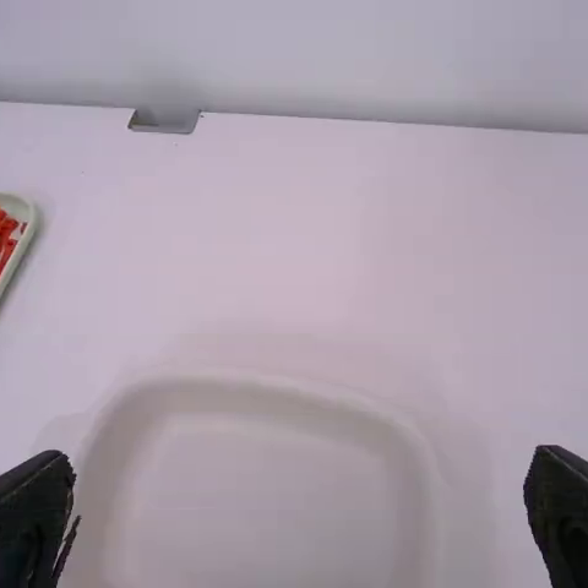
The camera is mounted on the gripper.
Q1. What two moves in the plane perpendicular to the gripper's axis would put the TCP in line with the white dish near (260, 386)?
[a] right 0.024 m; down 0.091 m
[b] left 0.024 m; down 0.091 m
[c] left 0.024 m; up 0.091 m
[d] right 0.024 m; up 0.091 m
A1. b

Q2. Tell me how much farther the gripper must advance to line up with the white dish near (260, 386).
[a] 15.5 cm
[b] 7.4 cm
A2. a

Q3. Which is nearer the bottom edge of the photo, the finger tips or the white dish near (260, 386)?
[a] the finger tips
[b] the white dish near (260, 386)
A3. a

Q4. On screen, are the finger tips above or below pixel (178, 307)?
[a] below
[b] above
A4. a

